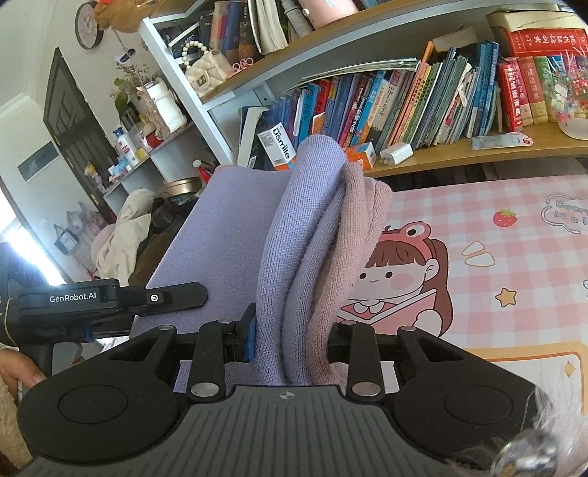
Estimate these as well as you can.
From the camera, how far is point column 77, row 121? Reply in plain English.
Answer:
Point column 77, row 121 appears at a camera distance of 146.5cm.
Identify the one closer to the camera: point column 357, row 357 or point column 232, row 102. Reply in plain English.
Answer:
Between point column 357, row 357 and point column 232, row 102, the one closer to the camera is point column 357, row 357.
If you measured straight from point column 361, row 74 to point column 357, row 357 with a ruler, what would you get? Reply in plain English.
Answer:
In the real scene, point column 361, row 74 and point column 357, row 357 are separated by 52.5cm, point to point.
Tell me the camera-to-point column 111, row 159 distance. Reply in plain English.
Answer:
The camera sees point column 111, row 159 at a depth of 152.2cm.
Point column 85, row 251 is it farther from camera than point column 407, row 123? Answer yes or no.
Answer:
Yes
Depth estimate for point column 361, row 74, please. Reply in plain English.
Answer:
Seen from the camera, point column 361, row 74 lies at a depth of 43.6cm.
